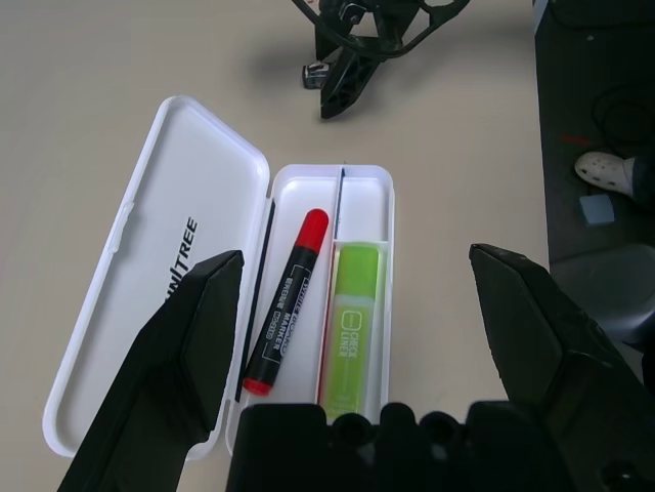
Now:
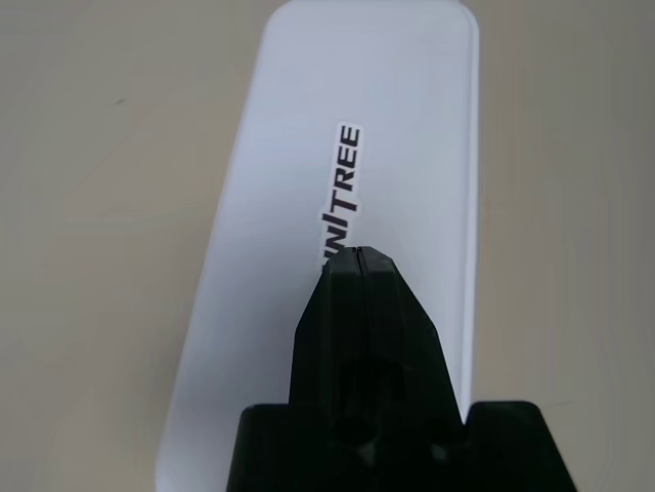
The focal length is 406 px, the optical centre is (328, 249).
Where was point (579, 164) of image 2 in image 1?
[460, 243]
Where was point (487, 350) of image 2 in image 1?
[407, 360]
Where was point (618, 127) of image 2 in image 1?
[484, 218]
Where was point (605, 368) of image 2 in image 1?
[476, 365]
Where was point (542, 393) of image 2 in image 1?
[439, 382]
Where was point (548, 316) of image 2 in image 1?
[442, 337]
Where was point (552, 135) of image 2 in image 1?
[443, 226]
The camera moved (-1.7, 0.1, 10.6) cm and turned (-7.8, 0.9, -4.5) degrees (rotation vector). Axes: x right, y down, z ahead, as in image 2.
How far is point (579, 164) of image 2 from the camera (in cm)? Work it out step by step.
Match in image 1: (460, 243)
Lens distortion: small
Without the rotation = (460, 243) rotated by (7.8, -0.9, 4.5) degrees = (456, 198)
Shift in x = 456 - 579 = -123 px
Pixels from centre = 456 - 328 = 128 px
Depth = (focal length * move right - pixels from centre * move ahead) / shift = (406 * (-1.7) - 128 * 10.6) / (-123) = (-690.2 - 1356.8) / (-123) = -2047 / (-123) = 16.6 cm
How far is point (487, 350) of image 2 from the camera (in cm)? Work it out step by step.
Match in image 1: (407, 360)
Lens distortion: small
Without the rotation = (407, 360) rotated by (7.8, -0.9, 4.5) degrees = (392, 308)
Shift in x = 392 - 487 = -95 px
Pixels from centre = 392 - 328 = 64 px
Depth = (focal length * move right - pixels from centre * move ahead) / shift = (406 * (-1.7) - 64 * 10.6) / (-95) = (-690.2 - 678.4) / (-95) = -1368.6 / (-95) = 14.4 cm
